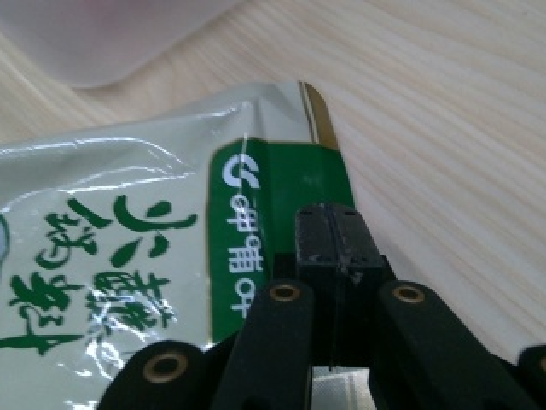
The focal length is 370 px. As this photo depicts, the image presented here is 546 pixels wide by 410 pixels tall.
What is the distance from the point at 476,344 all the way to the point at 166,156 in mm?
99

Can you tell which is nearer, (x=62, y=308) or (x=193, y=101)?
(x=62, y=308)

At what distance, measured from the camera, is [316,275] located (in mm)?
74

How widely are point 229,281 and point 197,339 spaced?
0.02m

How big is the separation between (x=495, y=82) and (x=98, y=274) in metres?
0.16

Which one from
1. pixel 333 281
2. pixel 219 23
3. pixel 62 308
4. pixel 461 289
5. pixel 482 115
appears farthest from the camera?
pixel 219 23

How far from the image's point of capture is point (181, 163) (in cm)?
11.9

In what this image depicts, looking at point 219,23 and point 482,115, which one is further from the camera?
point 219,23

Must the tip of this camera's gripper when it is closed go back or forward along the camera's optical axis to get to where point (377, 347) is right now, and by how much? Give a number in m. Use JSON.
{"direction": "back", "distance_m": 0.042}

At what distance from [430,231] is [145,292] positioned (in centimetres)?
9.2

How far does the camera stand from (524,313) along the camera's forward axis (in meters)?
0.11

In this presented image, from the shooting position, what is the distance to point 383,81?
0.494 feet

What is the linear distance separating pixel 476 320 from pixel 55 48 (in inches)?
7.56

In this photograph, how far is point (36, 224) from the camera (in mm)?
108

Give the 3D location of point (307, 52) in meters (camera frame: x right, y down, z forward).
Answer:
(0.015, -0.065, 0.157)

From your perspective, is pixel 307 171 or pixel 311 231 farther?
pixel 307 171

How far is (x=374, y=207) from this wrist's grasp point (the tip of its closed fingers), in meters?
0.03

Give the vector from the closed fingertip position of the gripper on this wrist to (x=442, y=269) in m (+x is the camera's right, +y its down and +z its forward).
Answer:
(0.042, 0.015, 0.008)

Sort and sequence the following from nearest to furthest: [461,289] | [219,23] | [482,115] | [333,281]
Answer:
[333,281], [461,289], [482,115], [219,23]

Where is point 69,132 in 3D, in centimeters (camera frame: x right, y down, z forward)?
(-7.8, -2.8, 14.4)

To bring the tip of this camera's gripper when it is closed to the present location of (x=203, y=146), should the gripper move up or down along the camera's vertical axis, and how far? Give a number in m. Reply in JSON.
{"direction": "up", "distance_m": 0.026}

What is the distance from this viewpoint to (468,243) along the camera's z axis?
12.3cm

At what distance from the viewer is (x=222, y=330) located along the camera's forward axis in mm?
92

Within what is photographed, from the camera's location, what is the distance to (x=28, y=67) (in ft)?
0.52

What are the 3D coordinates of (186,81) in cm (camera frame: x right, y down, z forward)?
(-3.5, -5.1, 15.3)

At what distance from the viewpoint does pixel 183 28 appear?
158 millimetres

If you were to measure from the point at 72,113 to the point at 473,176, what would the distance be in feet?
0.51
